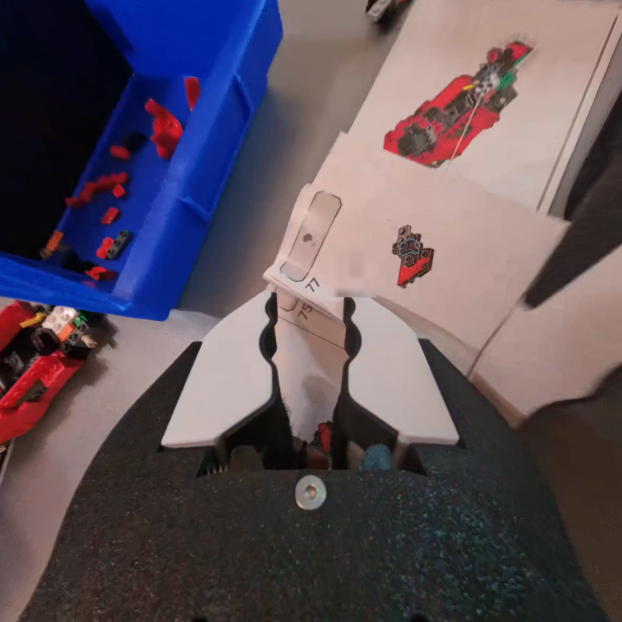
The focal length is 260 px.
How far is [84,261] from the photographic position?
0.196 m

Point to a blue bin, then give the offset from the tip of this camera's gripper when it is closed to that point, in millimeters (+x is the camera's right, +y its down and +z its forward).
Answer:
(209, 151), offset (-55, -77, -4)

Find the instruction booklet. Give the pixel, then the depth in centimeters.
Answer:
(437, 218), 13.7 centimeters

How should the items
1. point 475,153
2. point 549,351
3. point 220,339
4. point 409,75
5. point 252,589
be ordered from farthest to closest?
point 409,75
point 475,153
point 220,339
point 549,351
point 252,589

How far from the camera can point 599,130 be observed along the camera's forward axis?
14.4 centimetres

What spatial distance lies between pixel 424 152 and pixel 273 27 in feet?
0.397

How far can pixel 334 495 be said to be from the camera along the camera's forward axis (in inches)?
1.94

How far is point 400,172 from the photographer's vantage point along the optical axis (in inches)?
5.55

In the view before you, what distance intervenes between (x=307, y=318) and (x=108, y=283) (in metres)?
0.150

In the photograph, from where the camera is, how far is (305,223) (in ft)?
0.502

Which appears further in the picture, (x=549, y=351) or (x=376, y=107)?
(x=376, y=107)

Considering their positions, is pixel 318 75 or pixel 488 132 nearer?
pixel 488 132

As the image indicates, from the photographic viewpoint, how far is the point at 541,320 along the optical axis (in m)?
0.070

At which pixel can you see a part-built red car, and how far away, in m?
(37,370), 0.160 m

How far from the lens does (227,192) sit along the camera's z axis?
0.190m

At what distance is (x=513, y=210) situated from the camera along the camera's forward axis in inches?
5.48

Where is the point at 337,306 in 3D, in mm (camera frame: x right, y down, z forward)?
(15, -2, 143)

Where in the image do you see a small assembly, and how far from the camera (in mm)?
(380, 10), 178 mm

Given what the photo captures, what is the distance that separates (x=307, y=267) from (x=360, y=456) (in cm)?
10.5

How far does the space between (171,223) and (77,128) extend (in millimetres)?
165

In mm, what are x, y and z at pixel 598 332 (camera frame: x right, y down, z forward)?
(69, 5, 63)
